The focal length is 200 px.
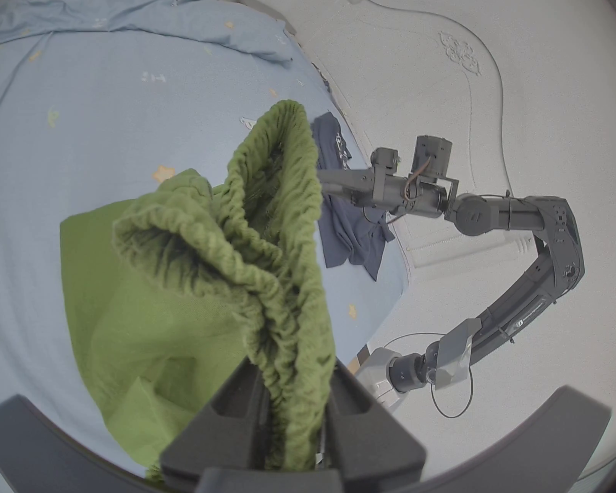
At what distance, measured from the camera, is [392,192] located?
25.4 centimetres

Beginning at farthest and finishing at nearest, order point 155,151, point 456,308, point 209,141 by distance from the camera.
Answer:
1. point 456,308
2. point 209,141
3. point 155,151

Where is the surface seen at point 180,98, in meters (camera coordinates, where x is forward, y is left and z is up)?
(0.272, 0.239, 0.283)

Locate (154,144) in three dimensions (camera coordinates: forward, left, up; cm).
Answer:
(22.8, 23.5, 15.7)

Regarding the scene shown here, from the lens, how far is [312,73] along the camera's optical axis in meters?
0.712

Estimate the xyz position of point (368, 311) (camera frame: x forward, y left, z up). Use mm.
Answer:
(480, -153, -164)

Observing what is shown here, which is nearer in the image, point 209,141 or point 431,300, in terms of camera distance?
point 209,141

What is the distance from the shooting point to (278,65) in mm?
552

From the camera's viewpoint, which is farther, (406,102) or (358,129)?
(358,129)

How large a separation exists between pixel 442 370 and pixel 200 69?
2.719 feet

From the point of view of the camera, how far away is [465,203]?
23.7 centimetres

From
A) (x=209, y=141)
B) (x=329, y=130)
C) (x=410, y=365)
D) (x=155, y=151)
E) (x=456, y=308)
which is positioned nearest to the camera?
(x=155, y=151)

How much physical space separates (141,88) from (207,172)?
8.75 inches

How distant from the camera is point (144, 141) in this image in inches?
8.53

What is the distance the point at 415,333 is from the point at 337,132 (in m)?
0.812

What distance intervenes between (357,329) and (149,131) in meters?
0.563

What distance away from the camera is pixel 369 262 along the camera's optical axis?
0.530 m

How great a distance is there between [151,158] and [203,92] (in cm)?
21.8

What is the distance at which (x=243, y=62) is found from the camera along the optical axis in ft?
1.415

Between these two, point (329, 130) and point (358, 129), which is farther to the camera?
point (358, 129)

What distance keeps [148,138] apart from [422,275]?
35.80 inches

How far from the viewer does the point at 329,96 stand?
72.9 cm

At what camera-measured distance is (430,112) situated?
569mm
